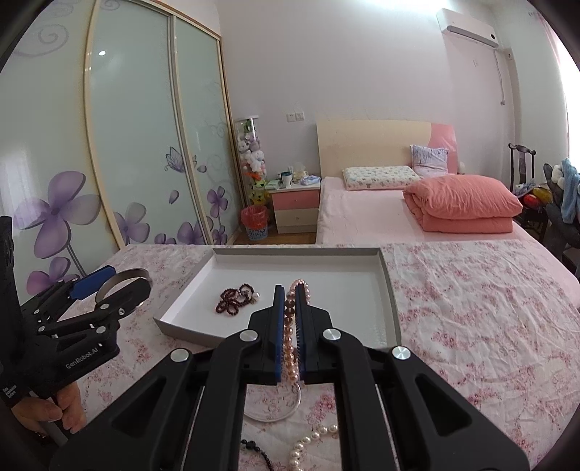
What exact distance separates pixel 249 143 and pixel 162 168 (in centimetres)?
99.6

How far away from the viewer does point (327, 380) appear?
2.50 inches

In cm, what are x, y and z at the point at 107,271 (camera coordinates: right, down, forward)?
(-18.8, 3.8, 17.2)

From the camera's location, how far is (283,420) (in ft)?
0.547

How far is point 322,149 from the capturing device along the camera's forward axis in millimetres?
2073

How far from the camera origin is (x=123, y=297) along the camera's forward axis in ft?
0.415

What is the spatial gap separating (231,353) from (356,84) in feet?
7.871

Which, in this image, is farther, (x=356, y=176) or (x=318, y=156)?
(x=318, y=156)

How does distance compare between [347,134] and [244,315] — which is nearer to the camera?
[244,315]

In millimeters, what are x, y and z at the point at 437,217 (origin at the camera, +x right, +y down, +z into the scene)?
(768, -94, 979)

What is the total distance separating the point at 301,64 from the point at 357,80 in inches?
23.06

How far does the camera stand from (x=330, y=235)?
3.869ft

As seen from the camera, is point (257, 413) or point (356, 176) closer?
point (257, 413)

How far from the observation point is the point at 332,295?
0.331 metres

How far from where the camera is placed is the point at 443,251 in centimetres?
38.2

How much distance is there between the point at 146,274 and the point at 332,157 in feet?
7.054

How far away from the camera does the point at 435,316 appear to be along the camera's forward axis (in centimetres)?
25.1
